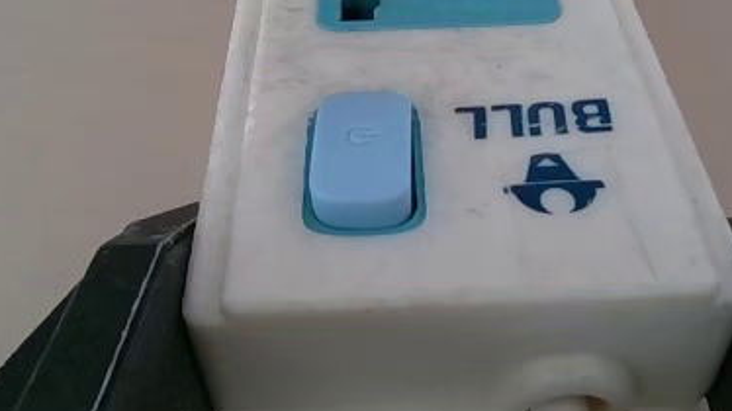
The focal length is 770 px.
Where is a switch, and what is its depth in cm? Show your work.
Position in the image: (361, 177)
Opposite edges: (310, 161), (413, 161)
Apparent size = 413 - 310 = 103 px
True size ≈ 1.1 cm
Depth = focal length × true size / apparent size = 770 × 1.1 / 103 = 8.2 cm
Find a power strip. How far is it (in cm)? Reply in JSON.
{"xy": [464, 226], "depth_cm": 7.7}
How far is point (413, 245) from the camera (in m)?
0.076
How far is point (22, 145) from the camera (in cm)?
14.3
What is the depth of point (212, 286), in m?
0.073
